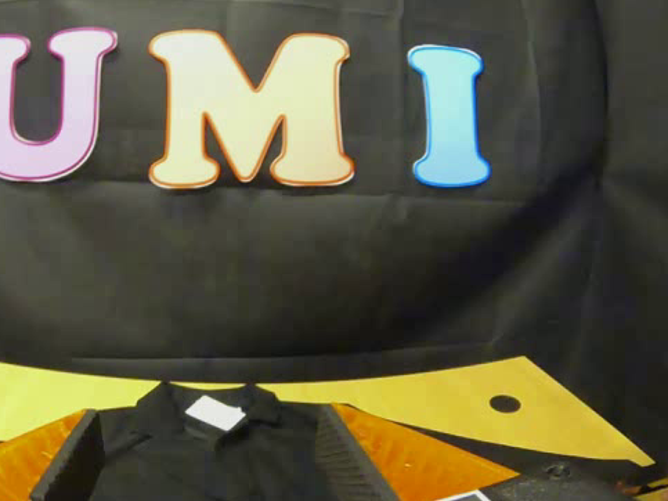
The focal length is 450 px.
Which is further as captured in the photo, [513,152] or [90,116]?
[513,152]

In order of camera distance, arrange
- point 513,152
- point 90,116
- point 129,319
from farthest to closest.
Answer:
point 513,152
point 129,319
point 90,116

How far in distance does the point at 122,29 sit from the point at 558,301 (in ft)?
3.87

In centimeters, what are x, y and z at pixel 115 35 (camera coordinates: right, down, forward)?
(-37.1, -44.0, 62.5)

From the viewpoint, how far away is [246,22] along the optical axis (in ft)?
2.29

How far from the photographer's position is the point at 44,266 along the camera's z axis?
0.68 metres

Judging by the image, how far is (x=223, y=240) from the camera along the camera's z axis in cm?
76.1

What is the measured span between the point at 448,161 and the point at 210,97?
1.593 feet

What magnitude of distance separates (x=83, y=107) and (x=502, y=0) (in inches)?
38.08

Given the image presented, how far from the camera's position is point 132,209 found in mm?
701

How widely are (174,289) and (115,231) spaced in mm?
163

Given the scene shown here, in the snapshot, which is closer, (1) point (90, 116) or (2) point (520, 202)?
(1) point (90, 116)

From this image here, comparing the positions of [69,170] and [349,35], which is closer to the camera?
[69,170]

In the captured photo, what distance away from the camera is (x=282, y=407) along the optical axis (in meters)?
0.61

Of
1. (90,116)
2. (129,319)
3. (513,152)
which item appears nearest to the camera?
(90,116)

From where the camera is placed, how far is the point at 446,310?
0.94m

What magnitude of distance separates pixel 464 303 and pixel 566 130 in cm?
51.8

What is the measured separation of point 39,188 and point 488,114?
918 mm

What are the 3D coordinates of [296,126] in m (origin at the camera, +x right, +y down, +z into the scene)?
(-0.060, -0.249, 0.755)

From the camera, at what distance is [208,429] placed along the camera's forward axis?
20.73 inches

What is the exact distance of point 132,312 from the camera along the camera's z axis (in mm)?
751

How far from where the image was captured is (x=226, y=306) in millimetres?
796

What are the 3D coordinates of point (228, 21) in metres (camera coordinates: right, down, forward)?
(-0.169, -0.475, 0.687)
